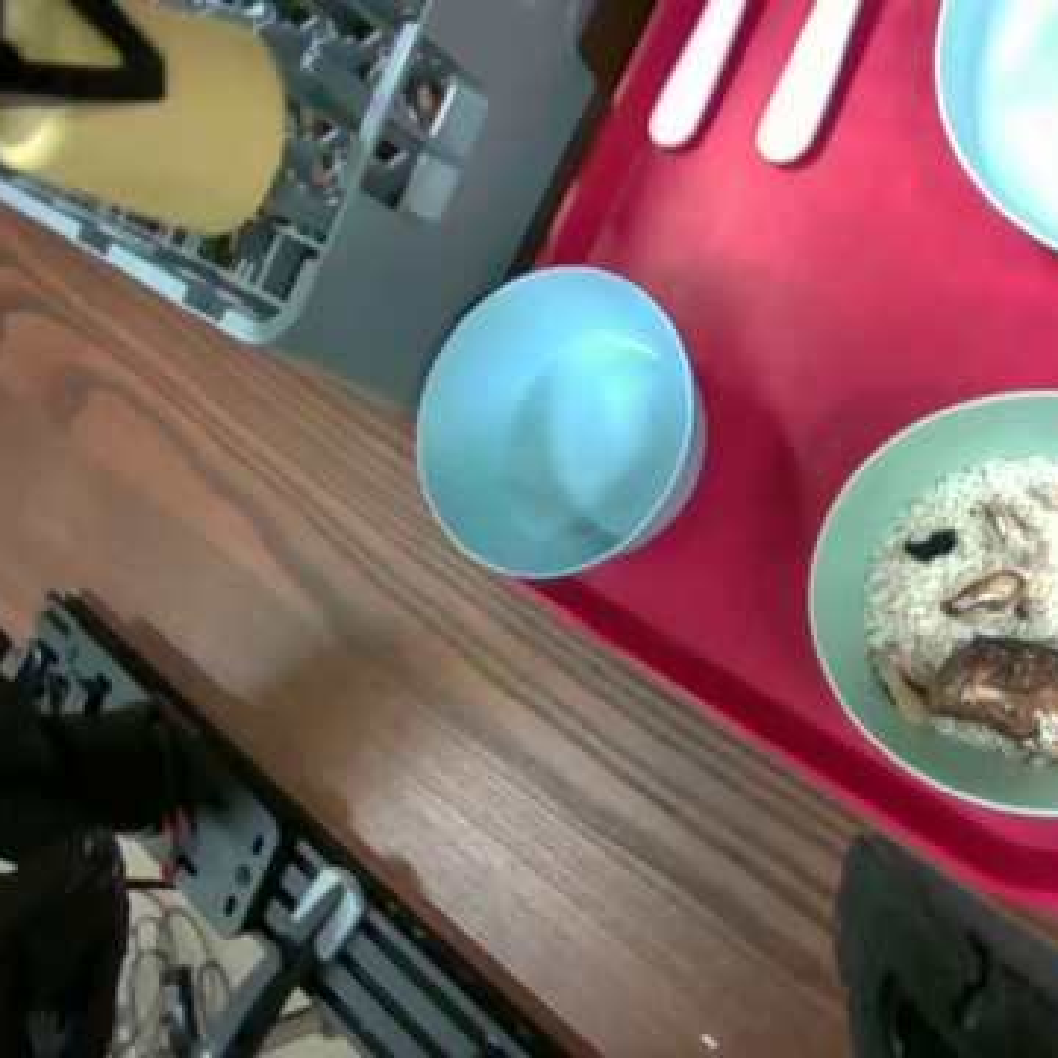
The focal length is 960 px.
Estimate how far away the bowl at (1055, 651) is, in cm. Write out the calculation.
Actual size ≈ 12.1 cm
Edge pixels: (1055, 392), (1055, 815)
Size in pixels = 815 - 392 = 423 px
Depth = focal length × actual size / size in pixels = 960 × 12.1 / 423 = 27.5 cm
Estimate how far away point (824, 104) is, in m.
0.355
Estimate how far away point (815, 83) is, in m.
0.356
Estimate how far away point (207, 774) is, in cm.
47.2
